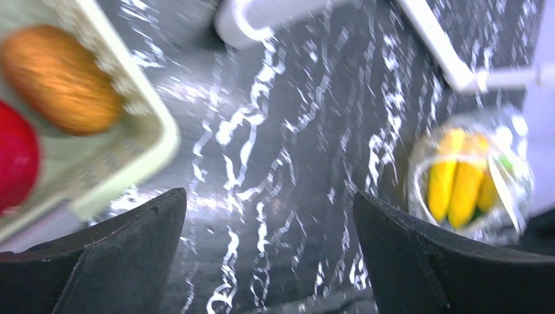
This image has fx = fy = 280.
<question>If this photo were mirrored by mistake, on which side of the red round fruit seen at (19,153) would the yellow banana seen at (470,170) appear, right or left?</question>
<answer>Left</answer>
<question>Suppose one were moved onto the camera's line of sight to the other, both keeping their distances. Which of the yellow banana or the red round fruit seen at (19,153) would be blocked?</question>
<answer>The yellow banana</answer>
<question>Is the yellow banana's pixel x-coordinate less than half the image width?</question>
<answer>No</answer>
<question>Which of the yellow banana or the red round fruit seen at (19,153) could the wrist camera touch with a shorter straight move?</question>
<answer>The red round fruit</answer>
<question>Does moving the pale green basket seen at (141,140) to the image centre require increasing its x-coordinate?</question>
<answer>Yes</answer>
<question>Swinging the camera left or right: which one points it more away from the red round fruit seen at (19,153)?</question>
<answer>Right</answer>
